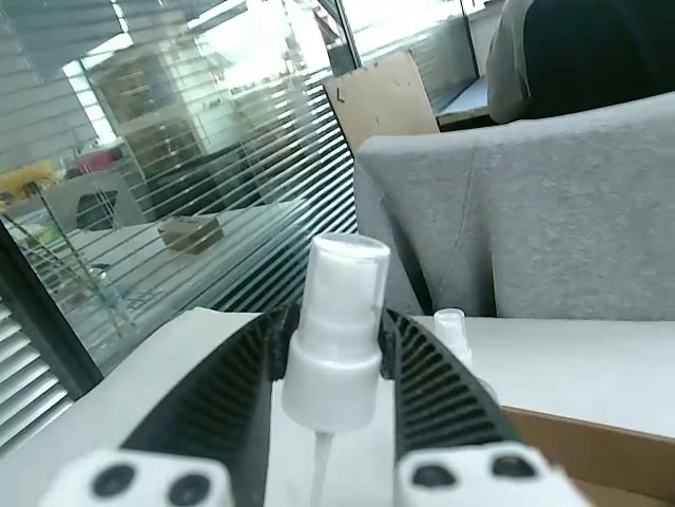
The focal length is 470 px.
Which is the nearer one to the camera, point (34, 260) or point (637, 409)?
point (637, 409)

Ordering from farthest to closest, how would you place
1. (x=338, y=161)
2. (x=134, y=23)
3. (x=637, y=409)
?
1. (x=338, y=161)
2. (x=134, y=23)
3. (x=637, y=409)

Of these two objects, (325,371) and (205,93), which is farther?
(205,93)

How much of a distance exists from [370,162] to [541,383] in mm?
279

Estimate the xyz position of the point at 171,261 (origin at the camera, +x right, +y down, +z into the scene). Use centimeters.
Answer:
(-30.0, 1.3, 81.6)

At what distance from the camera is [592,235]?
16.48 inches

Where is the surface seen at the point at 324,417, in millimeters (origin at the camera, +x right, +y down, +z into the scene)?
(-6, 43, 124)

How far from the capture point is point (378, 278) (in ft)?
0.40

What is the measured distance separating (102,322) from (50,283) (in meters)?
0.09

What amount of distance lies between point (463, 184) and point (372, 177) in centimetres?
11.5

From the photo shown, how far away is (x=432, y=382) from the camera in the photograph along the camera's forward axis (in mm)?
100

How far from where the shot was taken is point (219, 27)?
0.92 meters

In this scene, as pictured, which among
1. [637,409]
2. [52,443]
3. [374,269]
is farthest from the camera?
[52,443]

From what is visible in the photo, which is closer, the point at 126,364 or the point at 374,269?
the point at 374,269

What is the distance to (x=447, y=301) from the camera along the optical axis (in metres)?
0.55

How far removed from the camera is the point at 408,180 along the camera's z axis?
19.64 inches

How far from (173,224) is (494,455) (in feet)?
2.67

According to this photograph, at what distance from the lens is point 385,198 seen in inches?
21.13

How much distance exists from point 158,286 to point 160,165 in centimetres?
20.5

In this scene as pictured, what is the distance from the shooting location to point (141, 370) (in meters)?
0.66

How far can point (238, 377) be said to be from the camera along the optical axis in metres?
0.10

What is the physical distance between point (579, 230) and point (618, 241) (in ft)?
0.10

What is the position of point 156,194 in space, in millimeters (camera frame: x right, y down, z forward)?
(-319, -99, 801)
